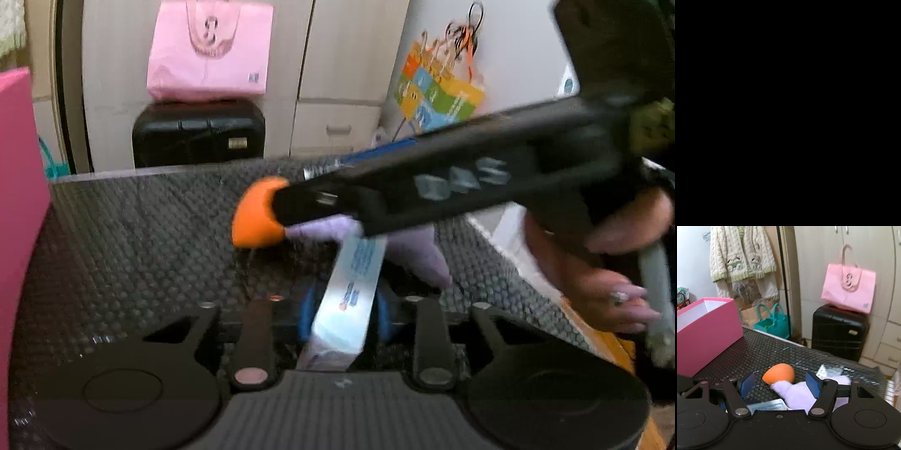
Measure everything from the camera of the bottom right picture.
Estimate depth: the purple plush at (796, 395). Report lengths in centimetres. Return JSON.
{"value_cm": 15.2}

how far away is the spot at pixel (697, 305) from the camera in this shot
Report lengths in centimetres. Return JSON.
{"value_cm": 35.9}

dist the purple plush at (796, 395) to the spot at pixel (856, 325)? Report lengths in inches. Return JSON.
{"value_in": 24.8}

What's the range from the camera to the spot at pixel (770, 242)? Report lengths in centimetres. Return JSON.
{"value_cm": 92.9}

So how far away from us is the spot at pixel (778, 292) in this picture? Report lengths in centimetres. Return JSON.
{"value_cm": 122.8}

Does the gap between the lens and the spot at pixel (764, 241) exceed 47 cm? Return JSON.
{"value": true}

